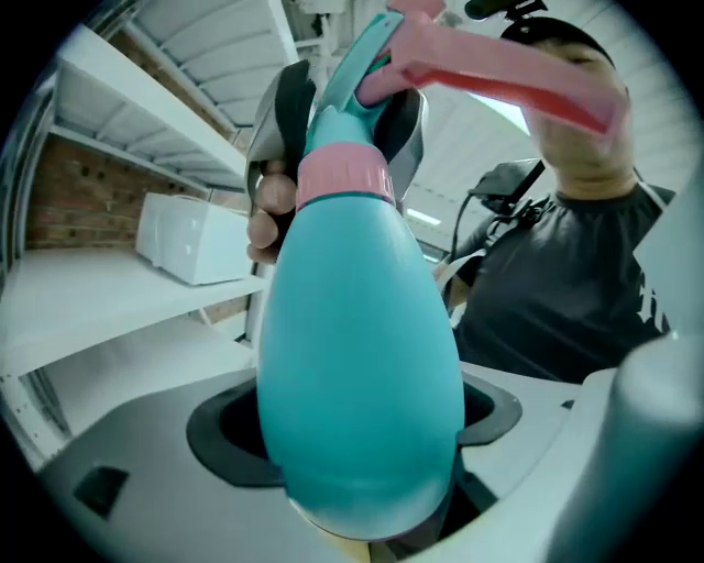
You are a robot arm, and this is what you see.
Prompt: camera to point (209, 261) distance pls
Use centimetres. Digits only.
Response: 42.1

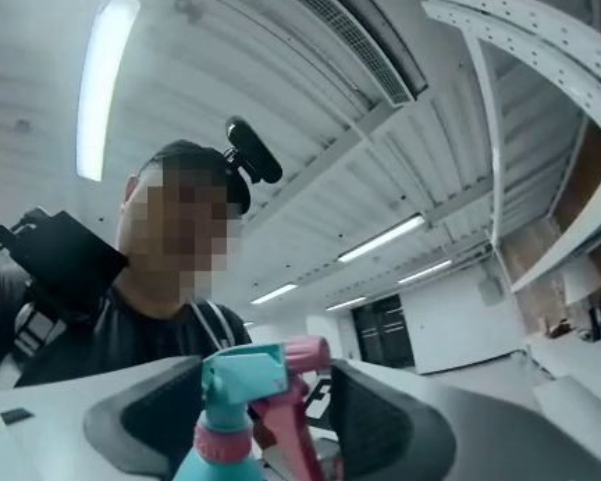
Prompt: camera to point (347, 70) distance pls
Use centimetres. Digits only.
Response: 133.0

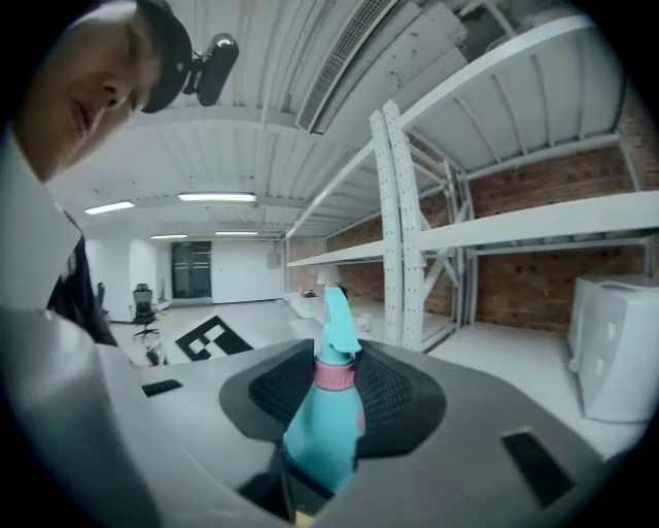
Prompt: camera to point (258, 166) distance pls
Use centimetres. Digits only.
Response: 207.9

